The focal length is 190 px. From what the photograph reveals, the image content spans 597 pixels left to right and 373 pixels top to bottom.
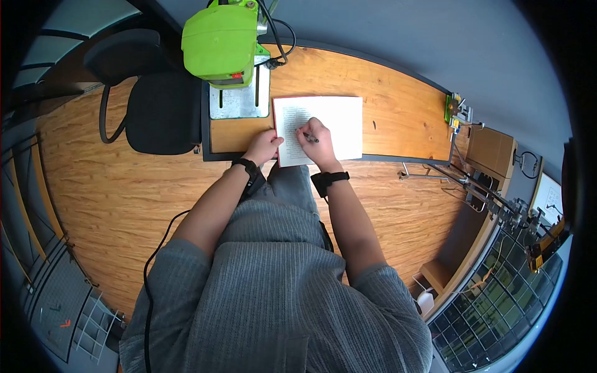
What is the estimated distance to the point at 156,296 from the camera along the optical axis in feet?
0.567

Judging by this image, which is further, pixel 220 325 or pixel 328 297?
pixel 328 297

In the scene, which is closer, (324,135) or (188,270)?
(188,270)

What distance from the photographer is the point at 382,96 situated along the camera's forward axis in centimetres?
58.5

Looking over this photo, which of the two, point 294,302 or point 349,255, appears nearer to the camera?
point 294,302

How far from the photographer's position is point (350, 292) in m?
0.249

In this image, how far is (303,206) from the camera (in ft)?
1.808

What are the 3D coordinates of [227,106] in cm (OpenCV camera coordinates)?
(-16.6, -22.7, 48.6)

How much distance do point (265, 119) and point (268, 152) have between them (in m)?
0.124

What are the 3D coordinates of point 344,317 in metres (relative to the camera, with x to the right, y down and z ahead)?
(0.081, 0.182, 0.210)

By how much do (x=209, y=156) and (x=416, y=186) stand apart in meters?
2.309

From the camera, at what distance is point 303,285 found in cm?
27.7

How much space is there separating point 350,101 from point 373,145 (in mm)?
199

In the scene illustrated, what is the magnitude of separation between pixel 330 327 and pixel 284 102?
545 mm

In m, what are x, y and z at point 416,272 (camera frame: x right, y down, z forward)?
(2.811, 1.848, 3.119)

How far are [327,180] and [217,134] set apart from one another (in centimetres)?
35.2

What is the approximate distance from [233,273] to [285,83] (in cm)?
52.2

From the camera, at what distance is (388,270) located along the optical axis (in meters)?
0.300

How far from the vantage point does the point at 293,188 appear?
1.966 ft

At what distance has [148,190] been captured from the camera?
1383 millimetres

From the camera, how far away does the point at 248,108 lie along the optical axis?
0.500m

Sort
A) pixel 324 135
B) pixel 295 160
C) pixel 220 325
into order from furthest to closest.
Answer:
pixel 295 160, pixel 324 135, pixel 220 325

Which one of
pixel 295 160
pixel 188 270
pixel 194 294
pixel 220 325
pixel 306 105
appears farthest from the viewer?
pixel 295 160
